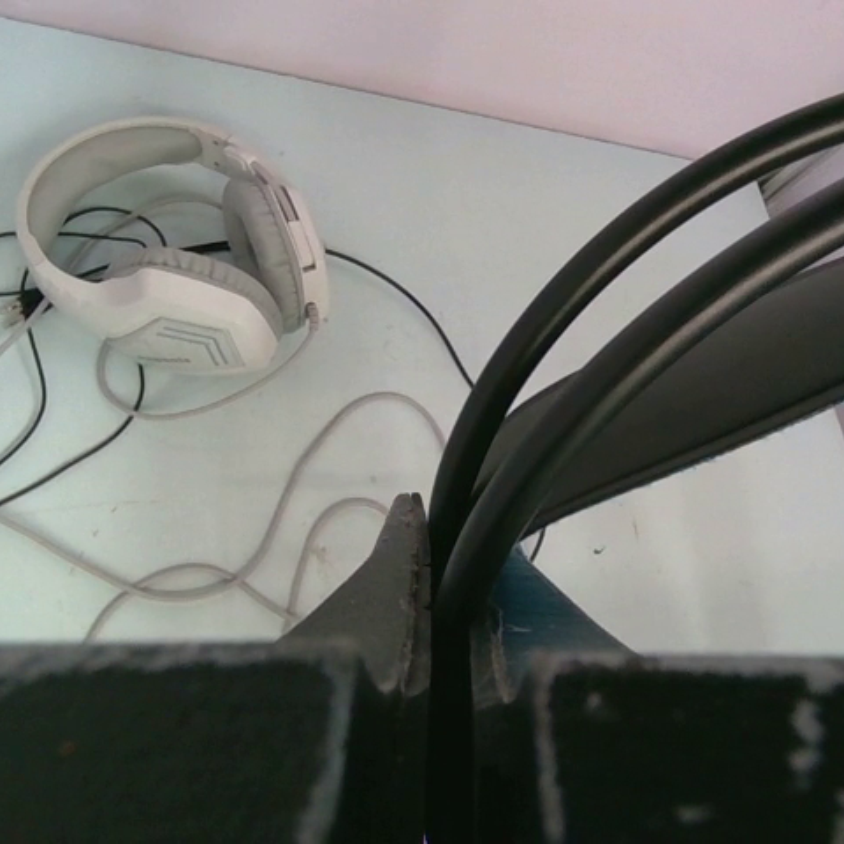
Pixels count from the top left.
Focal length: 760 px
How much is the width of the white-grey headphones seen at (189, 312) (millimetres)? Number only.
203
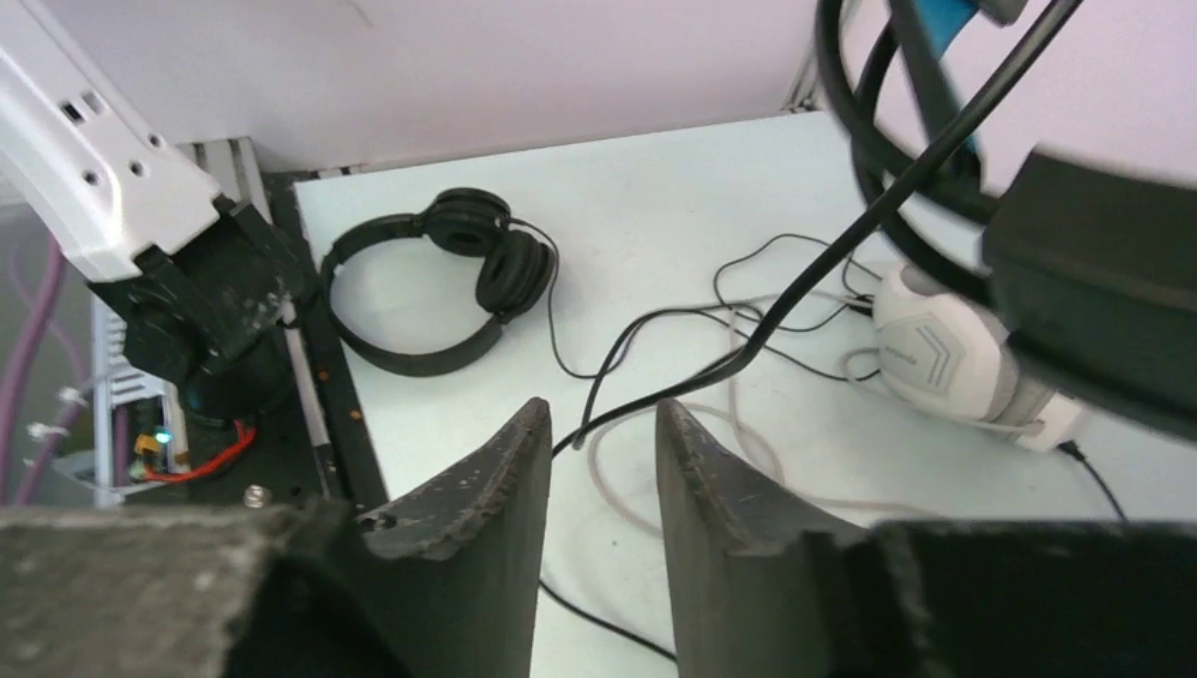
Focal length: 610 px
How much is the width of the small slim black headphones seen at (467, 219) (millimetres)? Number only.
169
